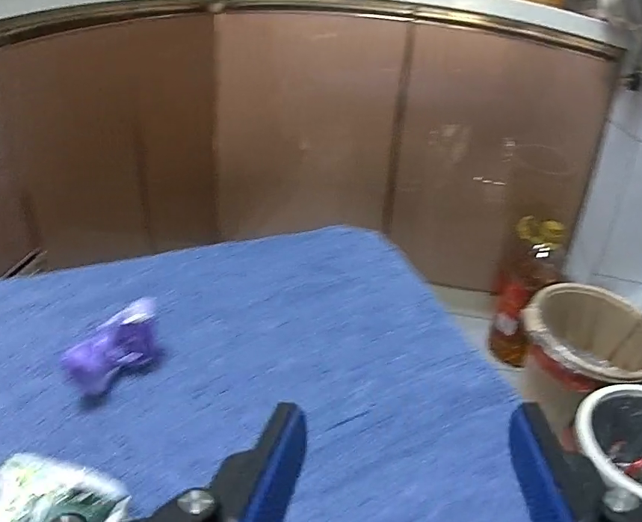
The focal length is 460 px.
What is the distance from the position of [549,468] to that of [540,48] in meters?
0.941

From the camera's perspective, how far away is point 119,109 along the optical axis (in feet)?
2.389

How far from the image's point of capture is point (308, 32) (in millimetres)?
912

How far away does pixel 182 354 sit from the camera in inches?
14.78

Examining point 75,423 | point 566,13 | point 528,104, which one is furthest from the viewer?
point 528,104

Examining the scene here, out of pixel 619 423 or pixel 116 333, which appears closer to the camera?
pixel 116 333

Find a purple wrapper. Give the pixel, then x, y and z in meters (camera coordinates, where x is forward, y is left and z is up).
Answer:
(113, 351), at (0.337, 0.169, -0.068)

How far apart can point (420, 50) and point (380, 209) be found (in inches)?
14.99

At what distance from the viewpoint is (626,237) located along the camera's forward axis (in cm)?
75.9

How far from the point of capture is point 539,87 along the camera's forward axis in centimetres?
82.9

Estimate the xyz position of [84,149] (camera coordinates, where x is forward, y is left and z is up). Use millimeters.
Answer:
(667, 394, 184)

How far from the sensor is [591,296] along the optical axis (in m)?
0.804

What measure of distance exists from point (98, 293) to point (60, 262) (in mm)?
291

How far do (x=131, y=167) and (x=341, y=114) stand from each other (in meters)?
0.462

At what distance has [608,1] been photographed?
0.626 meters

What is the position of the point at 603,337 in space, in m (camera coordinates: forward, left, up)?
(0.811, -0.579, -0.155)

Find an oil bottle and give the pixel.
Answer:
(524,289)

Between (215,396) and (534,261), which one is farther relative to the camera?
(534,261)

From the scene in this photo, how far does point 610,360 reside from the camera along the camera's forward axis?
800 mm
